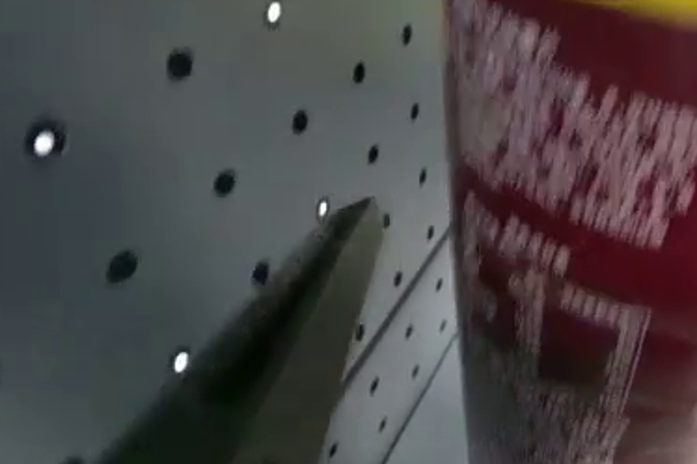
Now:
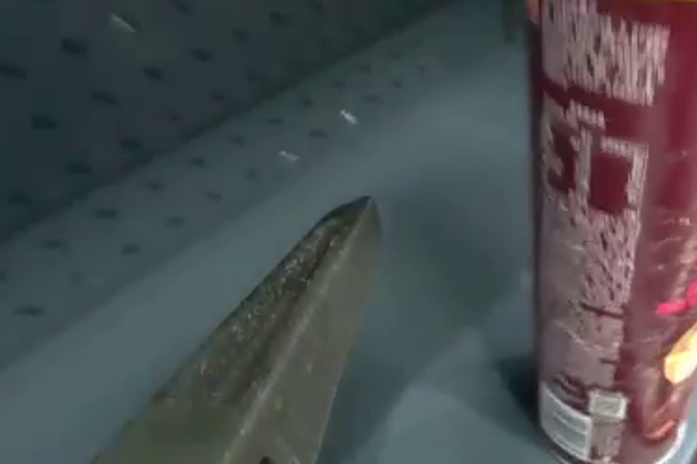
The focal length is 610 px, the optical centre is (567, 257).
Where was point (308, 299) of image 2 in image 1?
on the gripper
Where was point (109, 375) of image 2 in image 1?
out of view
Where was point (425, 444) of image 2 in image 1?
out of view
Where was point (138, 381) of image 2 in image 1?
out of view
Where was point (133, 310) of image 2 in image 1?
out of view
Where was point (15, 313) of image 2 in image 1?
out of view
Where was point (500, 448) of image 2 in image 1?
out of view
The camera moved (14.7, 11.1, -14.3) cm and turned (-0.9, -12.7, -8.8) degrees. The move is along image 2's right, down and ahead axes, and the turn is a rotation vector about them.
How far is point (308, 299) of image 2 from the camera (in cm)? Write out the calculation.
Same point in image 1: it moves with the camera, so can't triangulate
Depth ~ 9.2 cm
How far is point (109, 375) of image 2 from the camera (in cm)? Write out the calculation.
Same point in image 1: out of view, so can't triangulate
Depth ~ 25.6 cm
